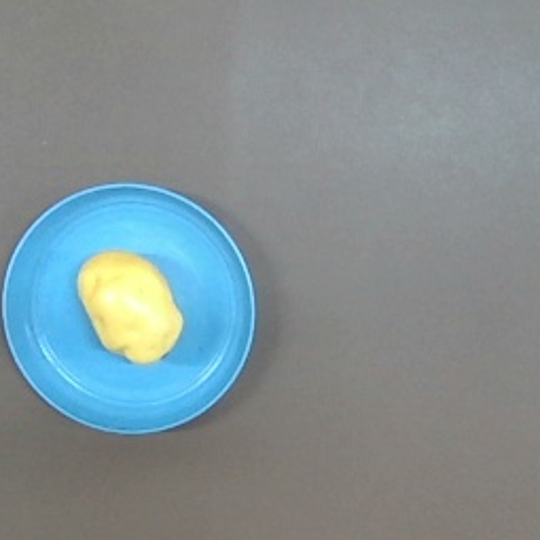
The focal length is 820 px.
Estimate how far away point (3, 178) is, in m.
0.651
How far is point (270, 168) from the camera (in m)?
0.650
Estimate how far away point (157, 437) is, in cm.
68.7
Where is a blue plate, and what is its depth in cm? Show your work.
Location: (104, 392)
Endpoints: (3, 309), (255, 309)
Apparent size = 255 - 3 = 252 px
True size ≈ 20.0 cm
Distance from the camera = focal length · true size / apparent size = 820 · 20.0 / 252 = 65.1 cm
